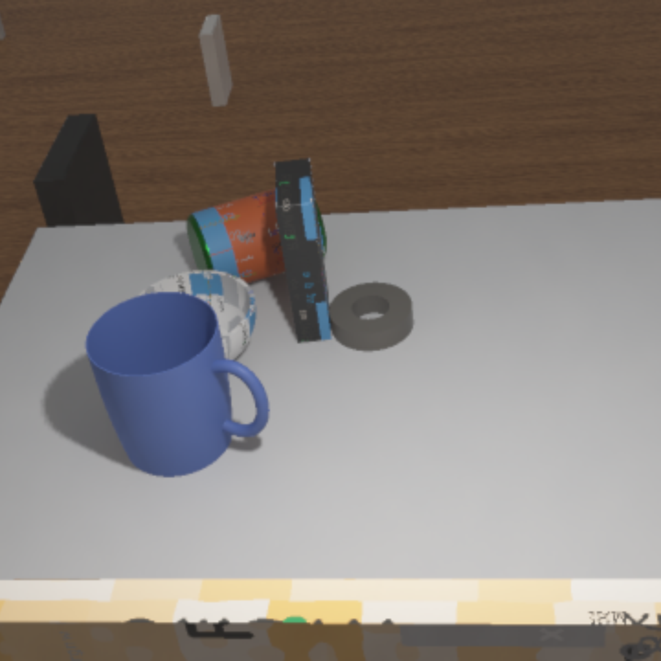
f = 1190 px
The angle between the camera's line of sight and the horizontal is 38°.
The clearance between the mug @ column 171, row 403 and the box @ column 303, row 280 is 8.9 cm.
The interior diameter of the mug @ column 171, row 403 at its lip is 9.5 cm.
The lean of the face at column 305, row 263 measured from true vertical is 0°.
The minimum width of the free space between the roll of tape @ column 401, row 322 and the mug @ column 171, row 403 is 11.6 cm.
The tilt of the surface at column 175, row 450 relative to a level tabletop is 84°.
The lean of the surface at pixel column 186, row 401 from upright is 1°.
